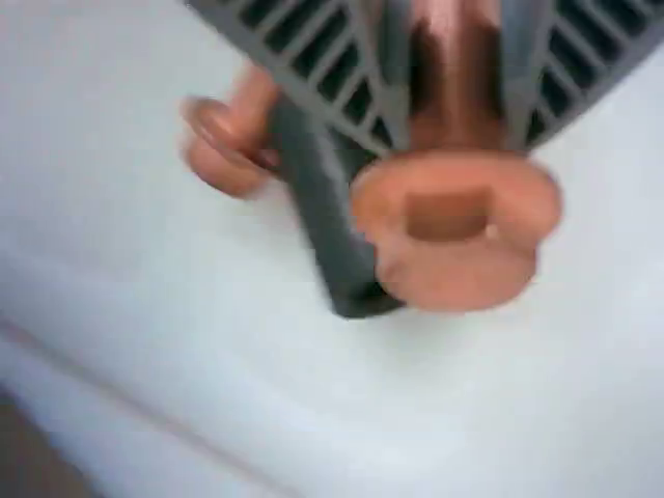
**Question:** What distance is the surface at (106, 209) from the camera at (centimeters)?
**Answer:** 15.4 centimeters.

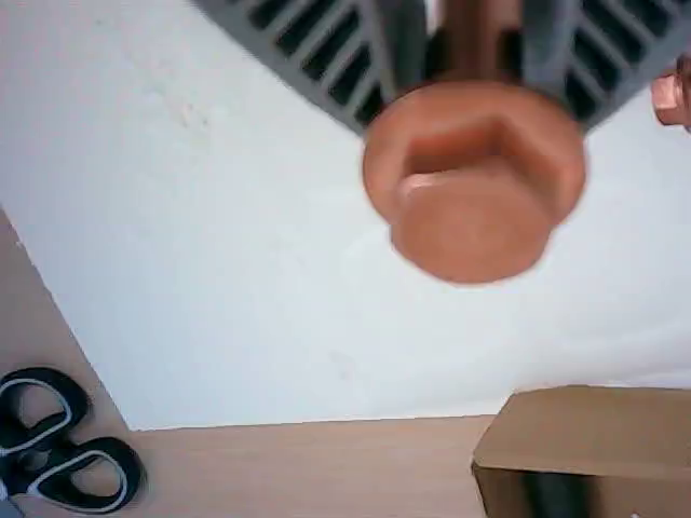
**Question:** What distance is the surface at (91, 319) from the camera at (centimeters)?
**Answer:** 26.4 centimeters.

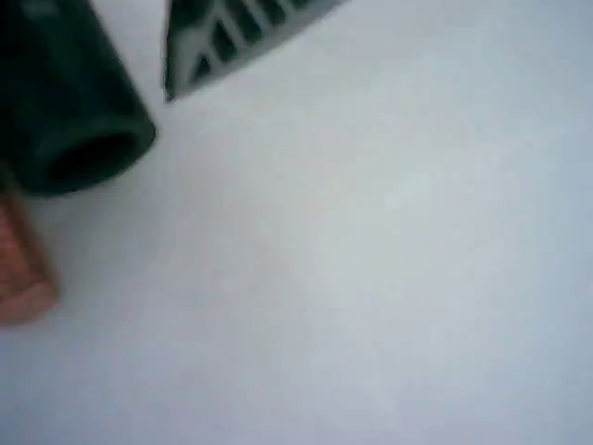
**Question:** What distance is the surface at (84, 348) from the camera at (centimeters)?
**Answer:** 14.9 centimeters.

